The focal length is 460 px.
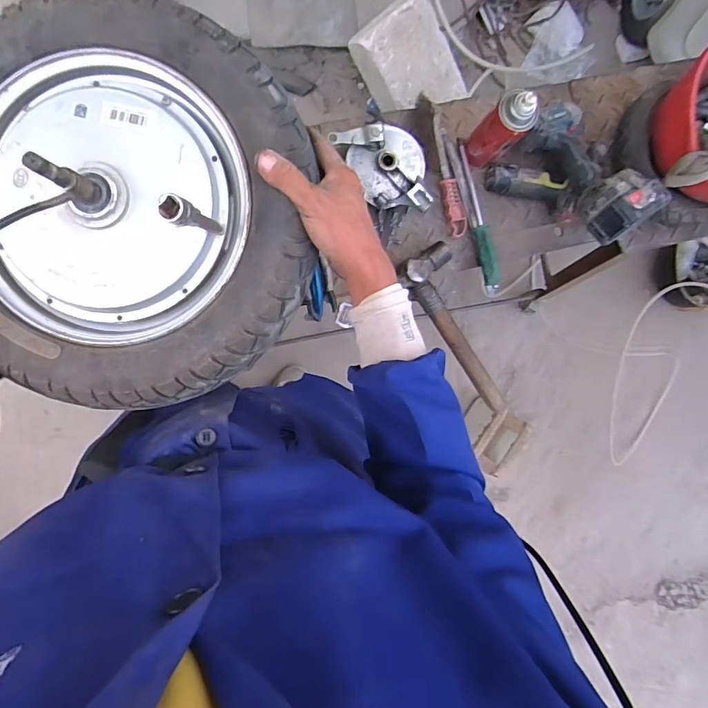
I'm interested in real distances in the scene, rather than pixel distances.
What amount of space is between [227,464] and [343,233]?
0.726 ft

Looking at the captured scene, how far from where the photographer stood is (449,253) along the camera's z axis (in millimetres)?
760

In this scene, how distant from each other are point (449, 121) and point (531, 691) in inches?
31.65

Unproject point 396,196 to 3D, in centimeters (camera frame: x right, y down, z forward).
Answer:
(6.7, -24.9, 72.1)

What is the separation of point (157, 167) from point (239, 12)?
118.0cm

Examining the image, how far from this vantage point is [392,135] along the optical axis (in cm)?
72.0

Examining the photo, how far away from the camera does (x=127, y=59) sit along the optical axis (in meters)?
0.420

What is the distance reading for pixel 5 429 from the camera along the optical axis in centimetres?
132.4

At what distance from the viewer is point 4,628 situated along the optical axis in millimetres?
235

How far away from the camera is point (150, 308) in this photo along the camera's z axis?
1.456 ft

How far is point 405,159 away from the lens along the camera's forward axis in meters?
0.730

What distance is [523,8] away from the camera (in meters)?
1.539

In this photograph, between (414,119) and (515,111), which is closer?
(515,111)

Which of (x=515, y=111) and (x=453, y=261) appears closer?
(x=515, y=111)

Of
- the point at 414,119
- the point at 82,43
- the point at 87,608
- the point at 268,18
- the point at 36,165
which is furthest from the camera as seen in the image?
the point at 268,18

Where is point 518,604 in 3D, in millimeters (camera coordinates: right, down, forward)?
(110, 167, 305)

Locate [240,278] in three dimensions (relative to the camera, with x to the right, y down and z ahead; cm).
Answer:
(-10.7, -7.1, 43.0)

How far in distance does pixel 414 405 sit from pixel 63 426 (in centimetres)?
142.0

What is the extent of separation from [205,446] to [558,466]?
169.6 cm

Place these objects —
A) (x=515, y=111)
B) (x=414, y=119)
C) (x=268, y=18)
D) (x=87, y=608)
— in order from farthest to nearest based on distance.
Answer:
(x=268, y=18) → (x=414, y=119) → (x=515, y=111) → (x=87, y=608)

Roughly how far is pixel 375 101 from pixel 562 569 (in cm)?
200.9

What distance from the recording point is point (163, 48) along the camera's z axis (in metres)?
0.413

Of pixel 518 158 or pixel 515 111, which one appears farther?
pixel 518 158
